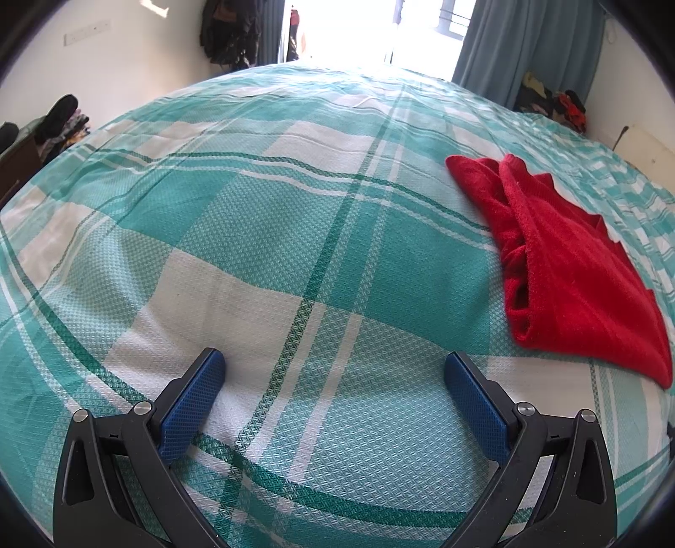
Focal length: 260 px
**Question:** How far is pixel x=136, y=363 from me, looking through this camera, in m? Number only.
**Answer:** 0.067

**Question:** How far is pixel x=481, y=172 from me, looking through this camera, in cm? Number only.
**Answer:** 18.0

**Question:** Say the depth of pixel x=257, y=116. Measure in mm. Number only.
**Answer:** 227

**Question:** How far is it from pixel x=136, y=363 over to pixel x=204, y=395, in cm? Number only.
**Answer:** 2.8

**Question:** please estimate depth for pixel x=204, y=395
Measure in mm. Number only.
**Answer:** 68

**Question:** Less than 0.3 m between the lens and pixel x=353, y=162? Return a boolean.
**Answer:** true

